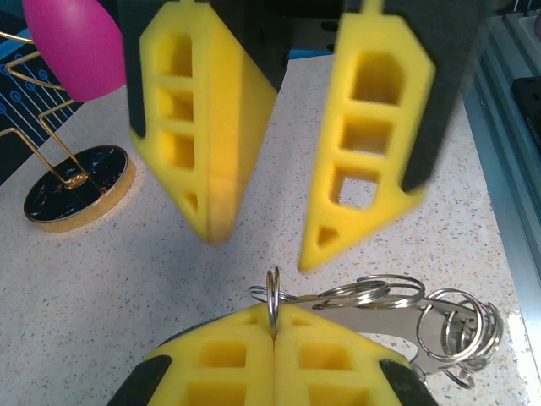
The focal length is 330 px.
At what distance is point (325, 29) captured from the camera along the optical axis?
0.112 meters

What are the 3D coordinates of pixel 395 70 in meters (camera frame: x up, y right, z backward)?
(0.027, 0.025, -0.066)

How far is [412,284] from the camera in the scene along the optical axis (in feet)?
0.885

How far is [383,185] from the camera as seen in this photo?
0.071m

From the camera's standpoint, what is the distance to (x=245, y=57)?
0.311 ft

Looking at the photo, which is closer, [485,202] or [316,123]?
[485,202]

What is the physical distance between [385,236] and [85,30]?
341 mm

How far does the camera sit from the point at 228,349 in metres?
0.072

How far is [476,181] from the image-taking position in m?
0.329

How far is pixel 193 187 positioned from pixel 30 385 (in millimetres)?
328

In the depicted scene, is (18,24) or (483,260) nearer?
(483,260)

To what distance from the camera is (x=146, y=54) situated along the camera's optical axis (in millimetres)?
81

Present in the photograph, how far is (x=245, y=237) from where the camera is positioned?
1.151ft

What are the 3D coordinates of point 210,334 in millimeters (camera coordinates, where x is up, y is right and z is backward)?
(-29, -13, -73)

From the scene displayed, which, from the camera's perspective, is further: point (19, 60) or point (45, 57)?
point (19, 60)

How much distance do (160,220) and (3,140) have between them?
37.4 cm

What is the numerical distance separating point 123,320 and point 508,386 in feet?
1.033
